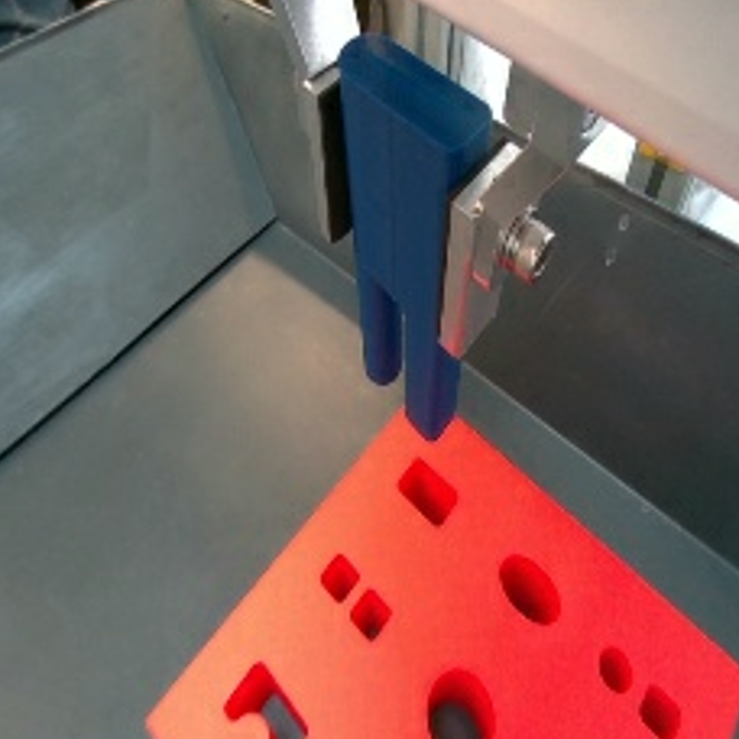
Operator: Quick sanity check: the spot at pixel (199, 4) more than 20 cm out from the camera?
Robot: Yes.
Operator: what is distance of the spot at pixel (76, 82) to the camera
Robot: 45.4 cm.
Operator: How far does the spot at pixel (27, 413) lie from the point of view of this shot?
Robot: 41.5 cm.
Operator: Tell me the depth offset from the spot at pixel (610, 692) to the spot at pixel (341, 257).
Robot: 23.5 cm.
